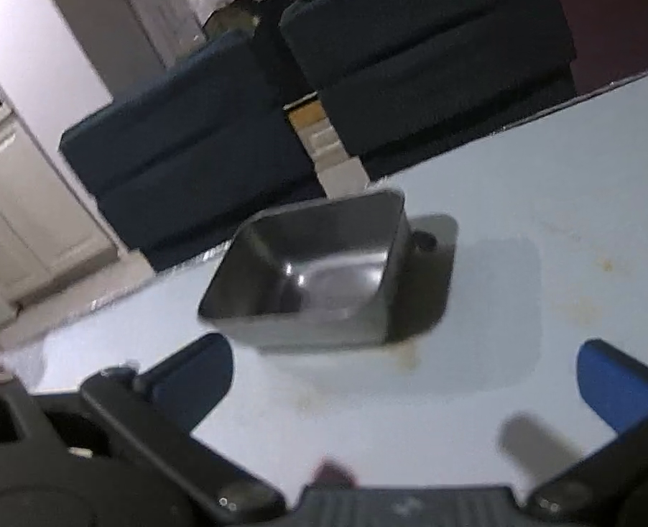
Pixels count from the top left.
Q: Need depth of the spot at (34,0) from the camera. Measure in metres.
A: 1.632 metres
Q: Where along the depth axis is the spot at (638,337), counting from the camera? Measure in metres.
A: 0.236 metres
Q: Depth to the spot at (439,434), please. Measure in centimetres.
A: 26.0 centimetres
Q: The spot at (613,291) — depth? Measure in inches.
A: 10.3 inches
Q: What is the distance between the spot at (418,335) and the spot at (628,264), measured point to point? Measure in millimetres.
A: 131 millimetres
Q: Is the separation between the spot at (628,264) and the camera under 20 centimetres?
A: no
